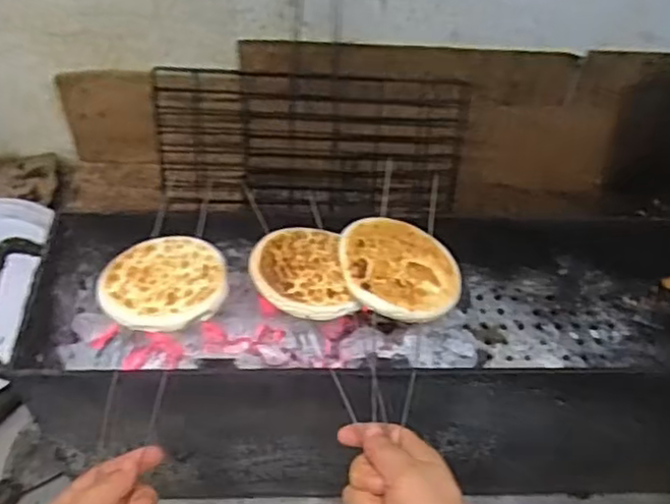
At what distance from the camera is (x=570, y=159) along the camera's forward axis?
100.5 centimetres

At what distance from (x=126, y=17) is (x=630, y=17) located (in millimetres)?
646

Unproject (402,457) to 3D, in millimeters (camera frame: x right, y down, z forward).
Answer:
(49, 149, 470)

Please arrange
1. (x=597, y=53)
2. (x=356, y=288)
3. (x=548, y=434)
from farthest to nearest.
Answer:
(x=597, y=53) → (x=548, y=434) → (x=356, y=288)

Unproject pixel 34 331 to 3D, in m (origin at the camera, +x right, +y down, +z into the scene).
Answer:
(-0.257, 0.070, 0.578)

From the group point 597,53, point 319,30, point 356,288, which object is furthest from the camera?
point 597,53

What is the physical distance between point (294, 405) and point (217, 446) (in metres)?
0.11

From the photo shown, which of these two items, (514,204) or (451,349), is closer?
(451,349)

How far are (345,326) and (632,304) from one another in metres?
0.32

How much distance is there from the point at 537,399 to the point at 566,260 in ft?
0.68

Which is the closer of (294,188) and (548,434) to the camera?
(548,434)

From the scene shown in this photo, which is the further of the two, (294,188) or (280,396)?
(294,188)

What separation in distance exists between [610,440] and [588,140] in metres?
0.49

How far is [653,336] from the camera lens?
685mm

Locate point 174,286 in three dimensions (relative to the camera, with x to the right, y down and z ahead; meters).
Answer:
(-0.138, 0.032, 0.584)

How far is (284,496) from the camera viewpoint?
2.295 ft

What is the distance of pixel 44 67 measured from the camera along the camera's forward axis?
36.99 inches

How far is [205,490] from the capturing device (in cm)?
70.6

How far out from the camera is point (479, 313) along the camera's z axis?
712 millimetres

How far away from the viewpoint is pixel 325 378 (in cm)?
54.5

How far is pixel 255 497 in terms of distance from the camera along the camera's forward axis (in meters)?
0.70

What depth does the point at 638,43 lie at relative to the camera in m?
0.93

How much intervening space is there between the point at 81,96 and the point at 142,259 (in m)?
0.44
